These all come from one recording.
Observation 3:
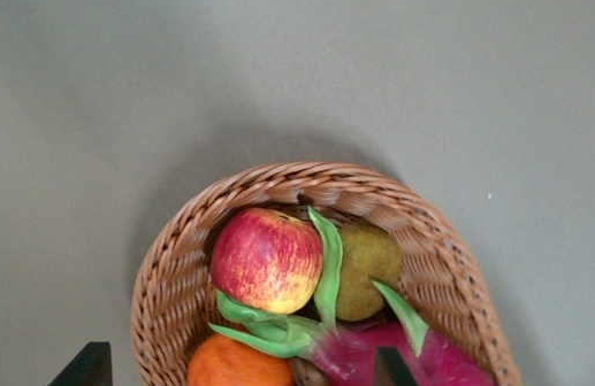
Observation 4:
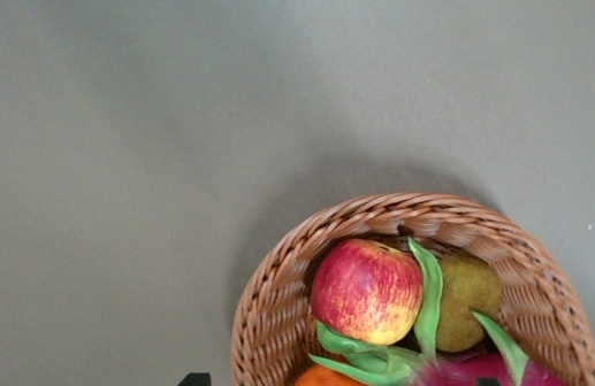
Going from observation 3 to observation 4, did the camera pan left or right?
left
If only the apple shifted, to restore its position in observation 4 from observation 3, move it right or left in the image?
right
